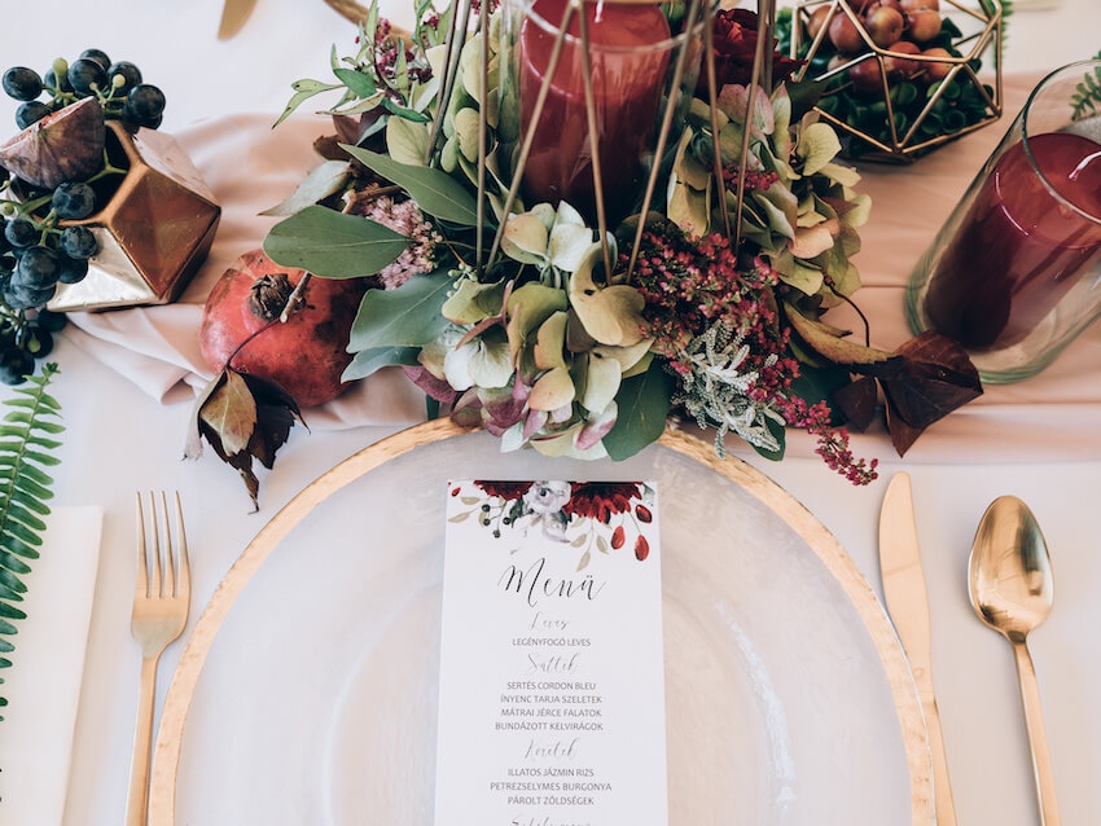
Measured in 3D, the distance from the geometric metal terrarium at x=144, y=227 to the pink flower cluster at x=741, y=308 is 0.285 metres.
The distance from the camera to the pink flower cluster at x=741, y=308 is 0.370 metres.
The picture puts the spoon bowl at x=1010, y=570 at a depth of 0.437 metres.
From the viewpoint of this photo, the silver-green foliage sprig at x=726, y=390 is 0.391 metres away.
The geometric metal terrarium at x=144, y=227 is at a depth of 0.445 metres.
